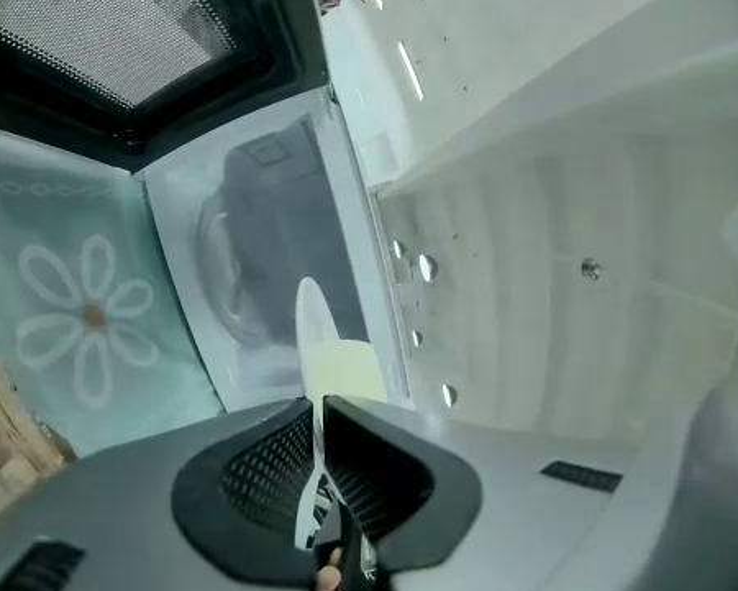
point-to-point distance the surface at x=463, y=86–the surface at x=440, y=66 - 58.3 centimeters
the surface at x=309, y=427 z-depth - 10.3 centimeters
range to the surface at x=176, y=261 - 22.3 centimeters
range to the surface at x=440, y=66 - 315.2 centimeters
the surface at x=120, y=271 depth from viewpoint - 17.0 centimeters
true distance the surface at x=309, y=427 to the surface at x=176, y=261 - 24.5 centimeters
